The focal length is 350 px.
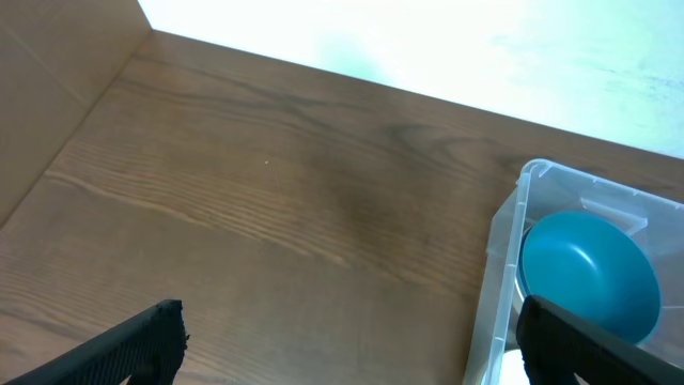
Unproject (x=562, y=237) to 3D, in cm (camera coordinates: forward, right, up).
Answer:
(48.6, 30.9, -6.3)

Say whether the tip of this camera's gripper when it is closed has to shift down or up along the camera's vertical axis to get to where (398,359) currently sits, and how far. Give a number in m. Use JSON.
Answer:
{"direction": "down", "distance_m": 0.188}

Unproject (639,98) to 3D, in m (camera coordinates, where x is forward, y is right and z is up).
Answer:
(0.543, 0.468, 0.149)

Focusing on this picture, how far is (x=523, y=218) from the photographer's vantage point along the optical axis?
1.331 feet

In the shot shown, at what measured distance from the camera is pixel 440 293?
0.500m

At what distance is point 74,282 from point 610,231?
28.89 inches

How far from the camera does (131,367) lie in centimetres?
7.8

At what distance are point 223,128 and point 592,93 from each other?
61.4 centimetres

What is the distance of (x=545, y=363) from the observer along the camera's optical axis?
3.02 inches

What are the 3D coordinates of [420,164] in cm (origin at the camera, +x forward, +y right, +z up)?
(59.2, 13.0, 4.9)

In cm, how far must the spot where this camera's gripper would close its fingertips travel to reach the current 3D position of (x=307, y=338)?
40.7

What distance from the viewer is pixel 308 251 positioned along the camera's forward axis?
1.693 feet

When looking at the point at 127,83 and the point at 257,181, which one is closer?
the point at 257,181

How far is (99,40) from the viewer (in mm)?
585

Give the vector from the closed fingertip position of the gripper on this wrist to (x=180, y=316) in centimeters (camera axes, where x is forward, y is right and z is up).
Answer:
(0.4, -4.6, -0.2)

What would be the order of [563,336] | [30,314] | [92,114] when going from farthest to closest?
1. [92,114]
2. [30,314]
3. [563,336]

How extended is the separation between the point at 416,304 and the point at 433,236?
0.350 feet

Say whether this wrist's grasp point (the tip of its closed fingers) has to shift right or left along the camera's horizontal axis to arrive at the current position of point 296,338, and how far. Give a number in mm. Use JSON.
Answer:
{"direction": "left", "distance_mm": 63}

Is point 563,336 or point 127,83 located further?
point 127,83

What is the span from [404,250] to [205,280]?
11.49 inches

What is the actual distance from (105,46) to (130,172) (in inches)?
9.40

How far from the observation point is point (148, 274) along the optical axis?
490 millimetres

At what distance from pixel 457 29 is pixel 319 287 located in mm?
437

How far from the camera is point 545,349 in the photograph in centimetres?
7.6

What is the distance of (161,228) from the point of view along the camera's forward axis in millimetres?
520

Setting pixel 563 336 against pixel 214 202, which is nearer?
pixel 563 336

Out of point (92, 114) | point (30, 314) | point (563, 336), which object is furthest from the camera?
point (92, 114)
